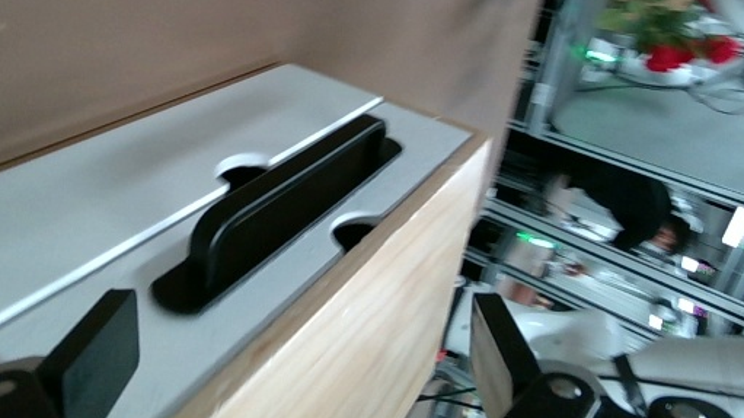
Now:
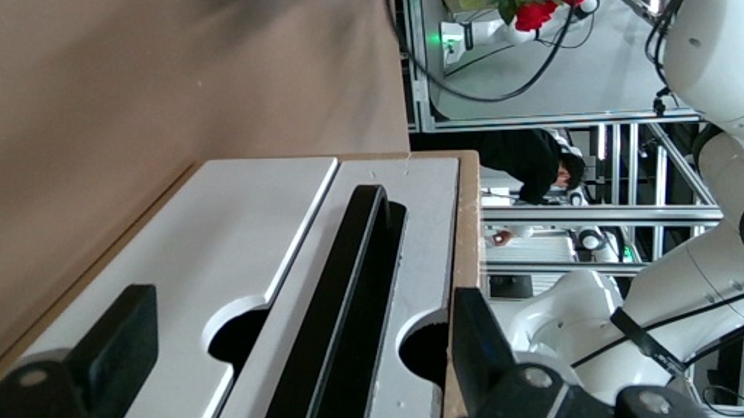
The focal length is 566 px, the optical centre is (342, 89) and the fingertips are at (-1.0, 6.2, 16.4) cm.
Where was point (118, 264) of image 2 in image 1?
[181, 108]
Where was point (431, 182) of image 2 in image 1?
[437, 141]
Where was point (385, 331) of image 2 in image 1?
[331, 211]
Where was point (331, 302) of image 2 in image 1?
[289, 170]
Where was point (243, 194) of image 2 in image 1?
[298, 96]
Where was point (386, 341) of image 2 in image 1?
[328, 217]
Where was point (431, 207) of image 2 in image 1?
[424, 157]
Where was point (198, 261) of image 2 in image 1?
[240, 123]
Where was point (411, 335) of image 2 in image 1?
[350, 224]
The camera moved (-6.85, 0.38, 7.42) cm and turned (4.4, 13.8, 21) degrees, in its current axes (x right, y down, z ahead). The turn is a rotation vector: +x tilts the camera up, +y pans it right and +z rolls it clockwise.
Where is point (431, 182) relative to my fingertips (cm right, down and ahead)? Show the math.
In image 1: (437, 141)
Lens distortion: small
With the camera's turn undone = (437, 141) rotated by (-4.4, -13.8, -21) degrees = (323, 171)
Disparity in x = 323 - 431 = -108 px
Pixels from centre = 323 - 342 = -19 px
Depth = (focal length × move right - pixels from centre × move ahead) / disparity = (566 × (-6.85) - (-19) × 7.42) / (-108) = (-3877.1 - (-140.98)) / (-108) = -3736.12 / (-108) = 34.6 cm
Right of the camera = (x - centre x) × depth / focal length = (431 - 342) × 34.6 / 566 = 5.4 cm
Down from the camera = (y - centre y) × depth / focal length = (182 - 89) × 34.6 / 566 = 5.7 cm
From the fingertips = (right, down, depth) - fingertips = (5.4, 5.7, 34.6) - (-1.0, 6.2, 16.4) = (6.4, -0.5, 18.2) cm
If I closed now, would that point be between the fingertips? no
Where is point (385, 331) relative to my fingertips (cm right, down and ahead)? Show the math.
In image 1: (331, 211)
Lens distortion: small
With the camera's turn undone = (331, 211) rotated by (-4.4, -13.8, -21) degrees = (248, 281)
Disparity in x = 248 - 385 = -137 px
Pixels from centre = 248 - 342 = -94 px
Depth = (focal length × move right - pixels from centre × move ahead) / disparity = (566 × (-6.85) - (-94) × 7.42) / (-137) = (-3877.1 - (-697.48)) / (-137) = -3179.62 / (-137) = 23.2 cm
Right of the camera = (x - centre x) × depth / focal length = (385 - 342) × 23.2 / 566 = 1.8 cm
Down from the camera = (y - centre y) × depth / focal length = (331 - 89) × 23.2 / 566 = 9.9 cm
From the fingertips = (right, down, depth) - fingertips = (1.8, 9.9, 23.2) - (-1.0, 6.2, 16.4) = (2.8, 3.7, 6.8) cm
If I closed now, would that point be between the fingertips? no
